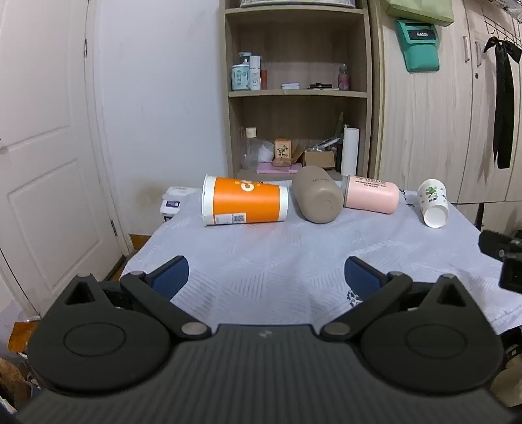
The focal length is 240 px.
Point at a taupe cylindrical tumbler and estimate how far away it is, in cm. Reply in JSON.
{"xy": [318, 198], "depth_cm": 38.9}
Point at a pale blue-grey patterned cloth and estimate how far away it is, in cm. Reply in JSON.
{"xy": [277, 261], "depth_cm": 32.2}
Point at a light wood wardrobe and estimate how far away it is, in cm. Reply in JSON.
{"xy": [424, 130], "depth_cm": 66.5}
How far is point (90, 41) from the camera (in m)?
0.897
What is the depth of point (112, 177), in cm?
131.6
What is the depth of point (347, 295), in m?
0.255
